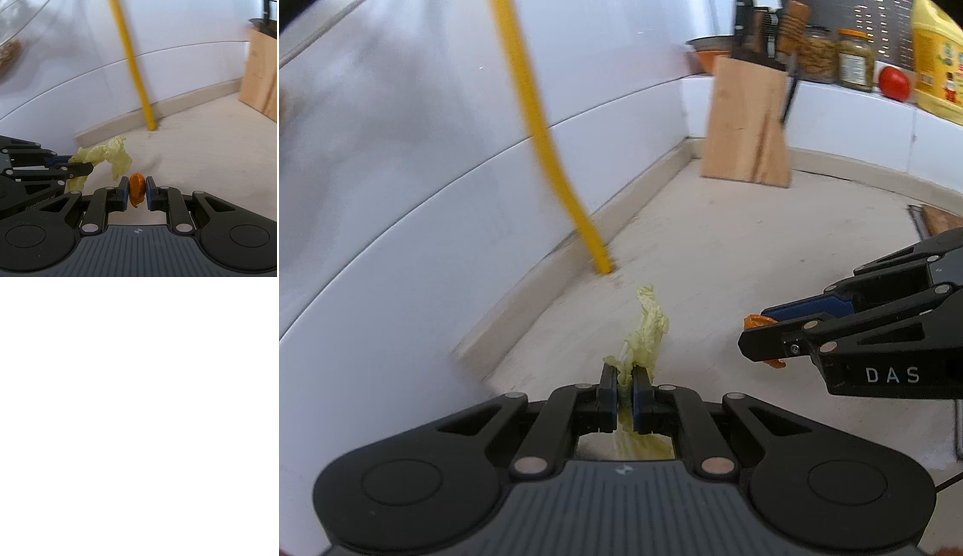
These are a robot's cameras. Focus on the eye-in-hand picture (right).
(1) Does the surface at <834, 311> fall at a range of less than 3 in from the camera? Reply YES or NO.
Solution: NO
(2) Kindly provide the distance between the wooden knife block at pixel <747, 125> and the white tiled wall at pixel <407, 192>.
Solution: Around 18.2 in
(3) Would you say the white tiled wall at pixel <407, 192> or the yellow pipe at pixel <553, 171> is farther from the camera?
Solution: The yellow pipe
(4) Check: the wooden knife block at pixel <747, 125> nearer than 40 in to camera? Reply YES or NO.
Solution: YES
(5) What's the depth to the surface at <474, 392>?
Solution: Around 11.9 in
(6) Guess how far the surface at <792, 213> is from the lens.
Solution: Around 15.8 in
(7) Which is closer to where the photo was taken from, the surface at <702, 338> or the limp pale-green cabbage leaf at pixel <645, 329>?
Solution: The limp pale-green cabbage leaf at pixel <645, 329>
